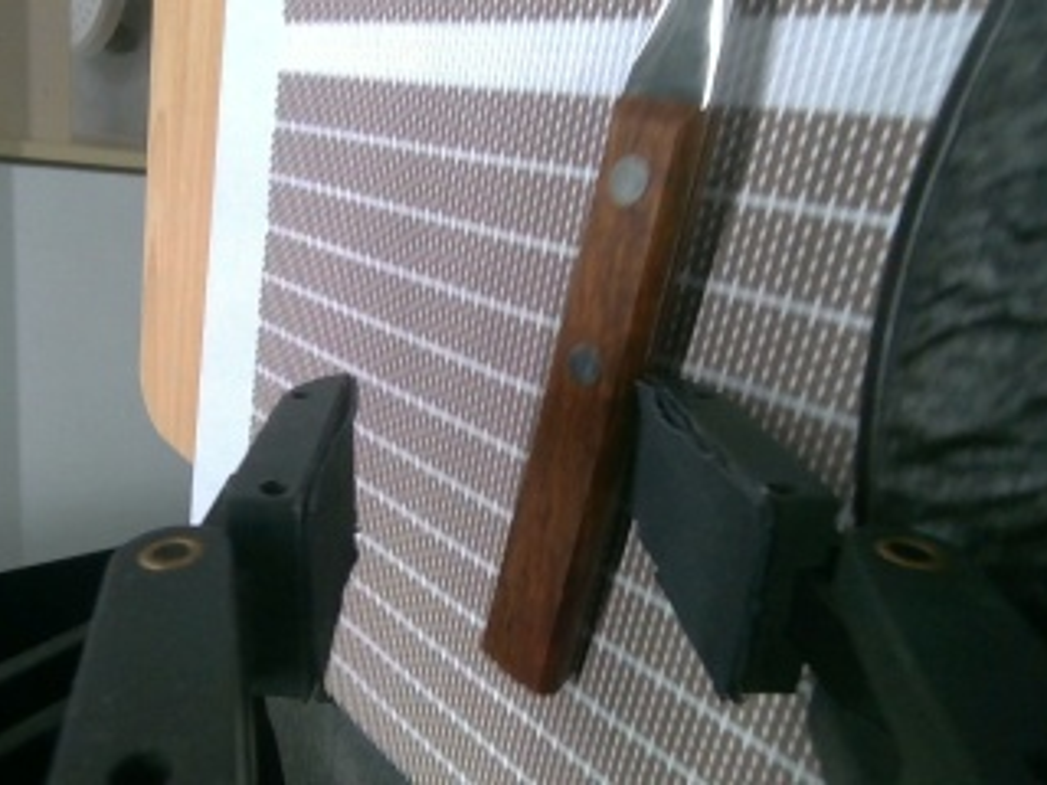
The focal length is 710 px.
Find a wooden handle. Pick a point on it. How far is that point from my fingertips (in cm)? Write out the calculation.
Where the fingertips would meet: at (486, 439), depth ≈ 11.4 cm
Wooden handle: at (567, 515), depth ≈ 11.4 cm
Forward = object depth − fingertip depth = 11.4 − 11.4 = 0.0 cm
Right of the fingertips ≈ 1.3 cm
Down from the fingertips ≈ 1.2 cm
Straight-line distance = √(forward² + right² + down²) = √(0.0² + 1.3² + 1.2²) = 1.8 cm
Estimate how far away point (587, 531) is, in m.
0.115
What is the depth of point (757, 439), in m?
0.076
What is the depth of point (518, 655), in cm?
12.7
